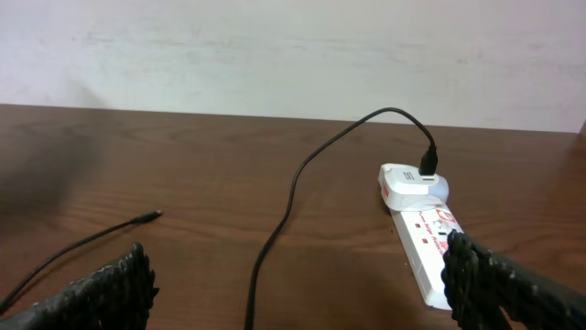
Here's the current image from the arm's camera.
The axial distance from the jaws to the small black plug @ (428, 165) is 23.3 cm.
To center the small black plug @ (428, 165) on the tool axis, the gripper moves 15.4 cm to the right and 7.0 cm down.
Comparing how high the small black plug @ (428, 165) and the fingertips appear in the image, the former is higher.
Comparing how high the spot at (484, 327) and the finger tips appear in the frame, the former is lower.
